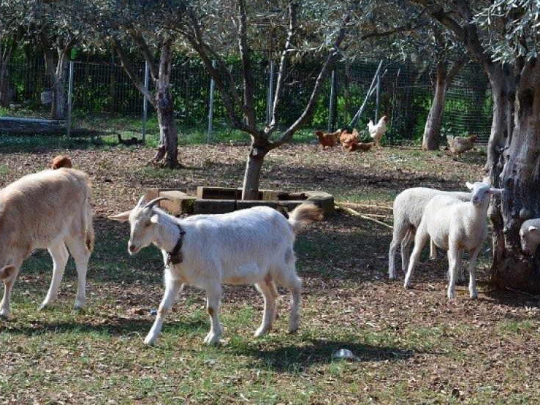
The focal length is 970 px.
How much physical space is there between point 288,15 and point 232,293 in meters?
5.63

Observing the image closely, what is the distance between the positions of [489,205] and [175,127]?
10.3m

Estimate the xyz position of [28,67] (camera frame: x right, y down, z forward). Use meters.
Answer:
(-8.80, -4.91, 35.40)

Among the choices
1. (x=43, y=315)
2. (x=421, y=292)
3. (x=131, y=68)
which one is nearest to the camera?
(x=43, y=315)

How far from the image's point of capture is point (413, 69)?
29.8m

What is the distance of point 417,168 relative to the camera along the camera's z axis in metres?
22.1

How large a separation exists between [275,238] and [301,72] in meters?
24.7

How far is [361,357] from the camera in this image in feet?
25.0

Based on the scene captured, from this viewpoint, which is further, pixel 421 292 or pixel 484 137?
pixel 484 137

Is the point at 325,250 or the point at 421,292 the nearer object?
the point at 421,292

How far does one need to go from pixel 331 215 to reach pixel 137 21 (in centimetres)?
402

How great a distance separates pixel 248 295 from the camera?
992 centimetres

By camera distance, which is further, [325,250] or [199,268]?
[325,250]

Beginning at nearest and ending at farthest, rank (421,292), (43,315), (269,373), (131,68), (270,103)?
1. (269,373)
2. (43,315)
3. (421,292)
4. (131,68)
5. (270,103)

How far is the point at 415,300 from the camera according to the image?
388 inches

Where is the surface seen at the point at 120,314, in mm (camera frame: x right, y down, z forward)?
(-1358, 1017, 8819)

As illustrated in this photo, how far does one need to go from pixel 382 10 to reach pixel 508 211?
298 centimetres

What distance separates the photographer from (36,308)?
8802mm

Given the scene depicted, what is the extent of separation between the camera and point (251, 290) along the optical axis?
10172mm

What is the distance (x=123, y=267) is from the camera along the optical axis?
10725 millimetres

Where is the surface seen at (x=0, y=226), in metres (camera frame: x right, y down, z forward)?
(-2.27, 0.21, 8.19)

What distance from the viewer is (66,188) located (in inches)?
352

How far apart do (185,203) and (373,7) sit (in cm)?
413
